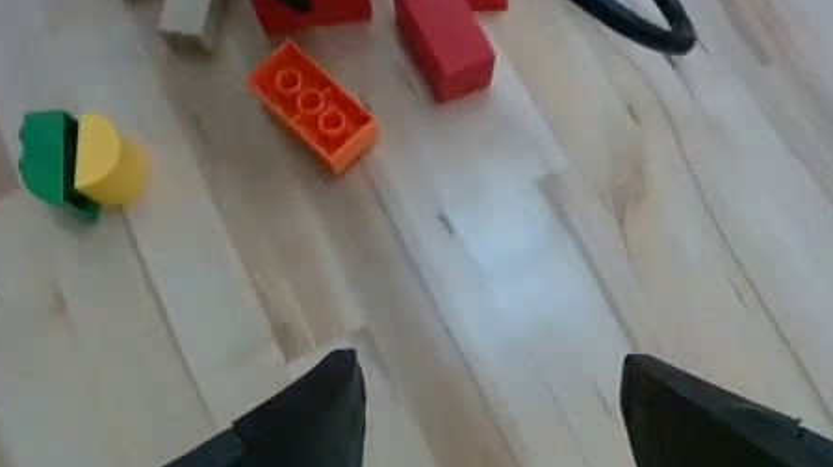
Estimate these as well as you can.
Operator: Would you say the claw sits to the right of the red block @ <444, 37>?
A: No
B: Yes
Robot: B
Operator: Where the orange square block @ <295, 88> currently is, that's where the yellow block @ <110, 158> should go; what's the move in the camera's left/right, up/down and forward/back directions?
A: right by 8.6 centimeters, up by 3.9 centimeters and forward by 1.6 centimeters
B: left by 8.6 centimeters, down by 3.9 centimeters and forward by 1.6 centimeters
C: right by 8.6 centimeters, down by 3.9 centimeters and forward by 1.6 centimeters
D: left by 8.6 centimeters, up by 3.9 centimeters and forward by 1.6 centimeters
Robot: A
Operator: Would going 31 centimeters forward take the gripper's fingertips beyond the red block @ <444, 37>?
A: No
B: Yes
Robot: B
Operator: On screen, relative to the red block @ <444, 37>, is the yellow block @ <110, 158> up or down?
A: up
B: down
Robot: B
